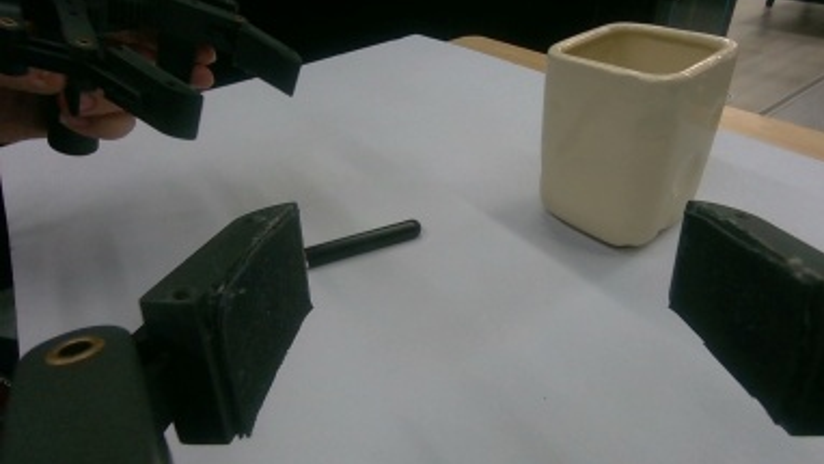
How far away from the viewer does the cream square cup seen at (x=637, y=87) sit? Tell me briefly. Around 223 mm.
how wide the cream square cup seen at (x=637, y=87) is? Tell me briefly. About 99 mm.
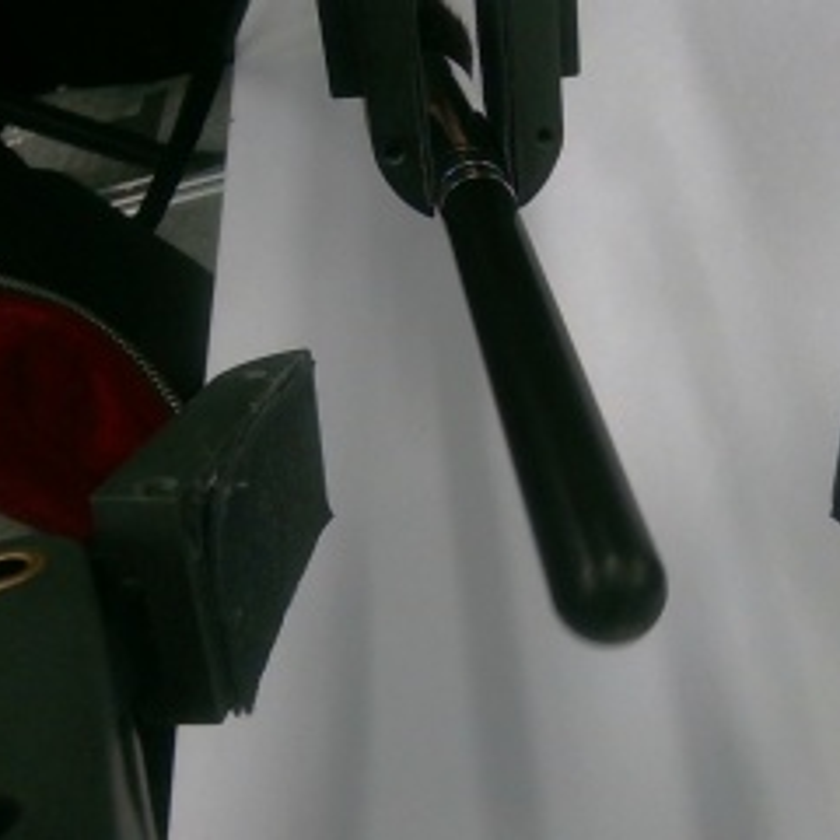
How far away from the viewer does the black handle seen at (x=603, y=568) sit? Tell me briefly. Around 71 mm.
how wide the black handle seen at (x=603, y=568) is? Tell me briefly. About 10 mm.
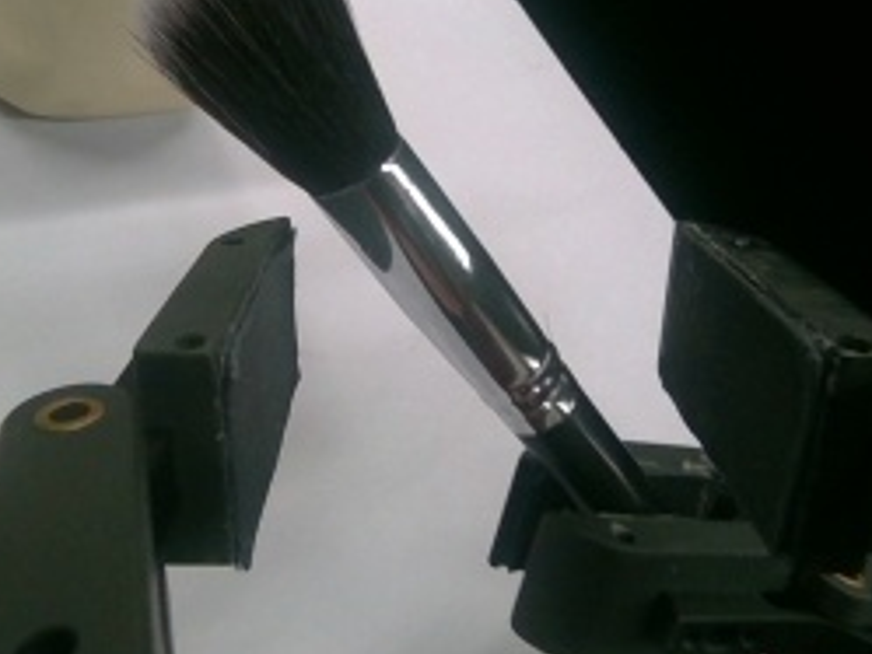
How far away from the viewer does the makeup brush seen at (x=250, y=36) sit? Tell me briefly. Around 81 mm.
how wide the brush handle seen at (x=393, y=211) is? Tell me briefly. About 12 mm.
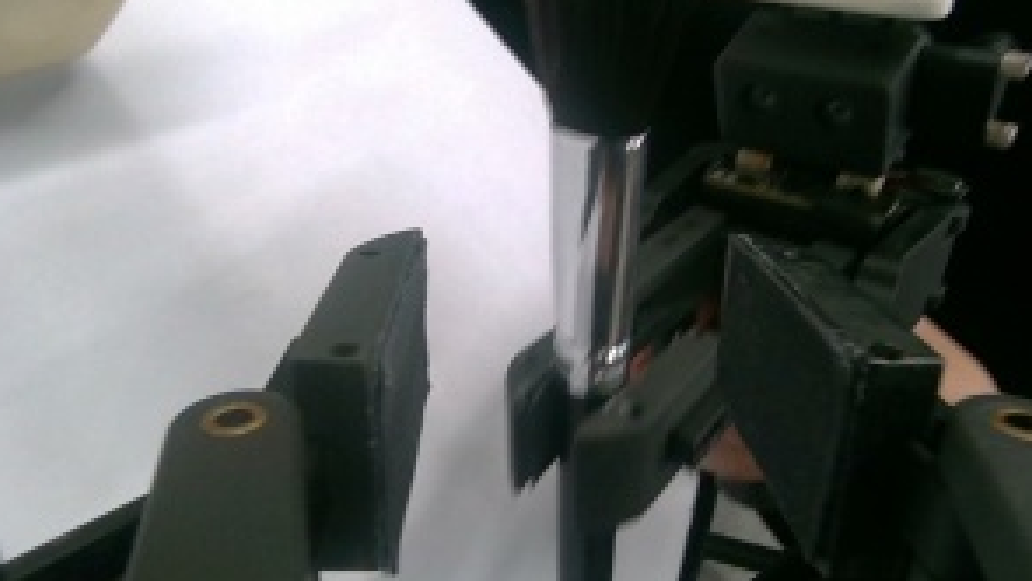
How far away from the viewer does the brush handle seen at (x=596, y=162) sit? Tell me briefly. Around 118 mm.
